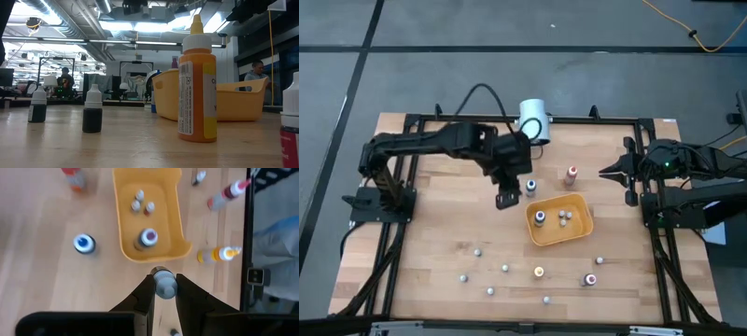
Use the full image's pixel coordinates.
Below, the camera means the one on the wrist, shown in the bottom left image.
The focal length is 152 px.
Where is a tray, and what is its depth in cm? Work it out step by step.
Location: (126, 238)
Edge pixels: (118, 216), (179, 210)
Span in the image = sqrt((179 - 118)**2 + (216 - 210)**2) = 61 px
Physical span ~ 14.2 cm
Depth = focal length * physical span / span in the image = 152 * 14.2 / 61 = 35.4 cm
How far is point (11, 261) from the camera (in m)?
0.290
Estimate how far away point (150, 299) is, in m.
0.067
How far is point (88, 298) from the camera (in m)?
0.321
